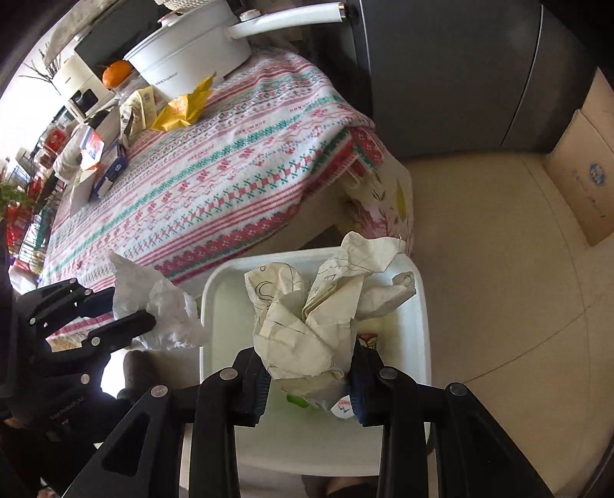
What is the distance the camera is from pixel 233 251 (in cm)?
23.4

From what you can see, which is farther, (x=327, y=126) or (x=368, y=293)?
(x=327, y=126)

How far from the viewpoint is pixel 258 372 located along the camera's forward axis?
0.261 ft

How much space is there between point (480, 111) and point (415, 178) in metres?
0.251

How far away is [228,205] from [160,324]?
0.121 metres

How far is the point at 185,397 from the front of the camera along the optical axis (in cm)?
6.6

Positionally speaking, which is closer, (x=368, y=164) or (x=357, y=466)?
(x=357, y=466)

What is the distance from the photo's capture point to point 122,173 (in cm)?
31.1

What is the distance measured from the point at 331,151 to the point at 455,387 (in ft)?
0.648

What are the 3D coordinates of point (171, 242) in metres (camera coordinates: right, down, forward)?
(-0.140, -0.028, 0.212)

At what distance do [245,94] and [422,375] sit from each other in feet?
1.363

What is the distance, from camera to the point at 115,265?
0.372 feet

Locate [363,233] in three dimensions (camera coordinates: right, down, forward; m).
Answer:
(0.085, -0.056, 0.361)

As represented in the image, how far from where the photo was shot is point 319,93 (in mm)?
216

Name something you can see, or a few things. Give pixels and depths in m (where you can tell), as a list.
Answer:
- grey fridge (461, 69)
- crumpled cream paper wad (307, 318): 0.087 m

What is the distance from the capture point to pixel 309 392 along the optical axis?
77mm

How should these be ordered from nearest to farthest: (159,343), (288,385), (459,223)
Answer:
(288,385)
(159,343)
(459,223)

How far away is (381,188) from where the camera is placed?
0.253m
